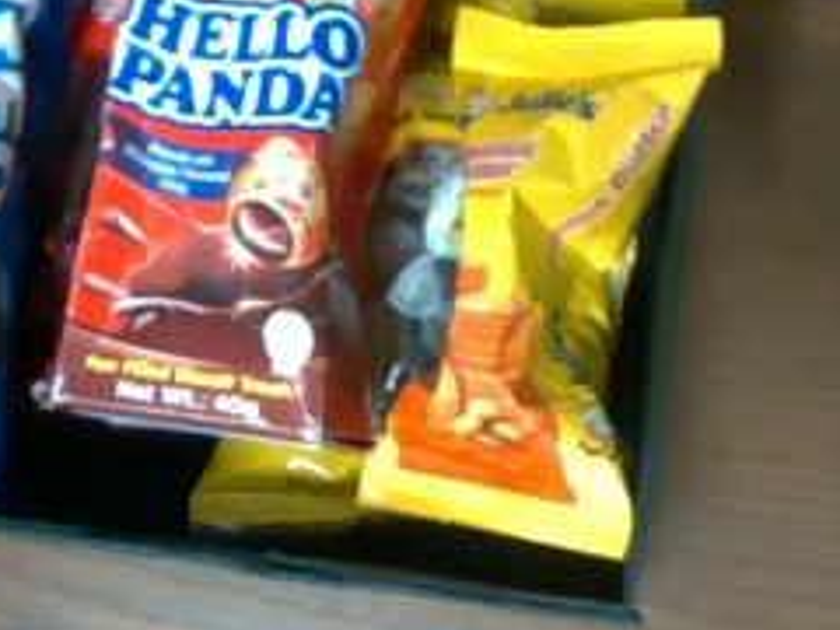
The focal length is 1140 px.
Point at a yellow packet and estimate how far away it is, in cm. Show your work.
Pixel: (495, 460)
Edges: (492, 528), (585, 29)
Size in the image = sqrt((585 - 492)^2 + (528 - 29)^2) = 508 px
Real size ≈ 10.6 cm
Depth = focal length * real size / size in the image = 1140 * 10.6 / 508 = 23.8 cm
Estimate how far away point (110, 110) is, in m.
0.232
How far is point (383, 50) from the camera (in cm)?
24.0
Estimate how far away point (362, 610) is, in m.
0.318
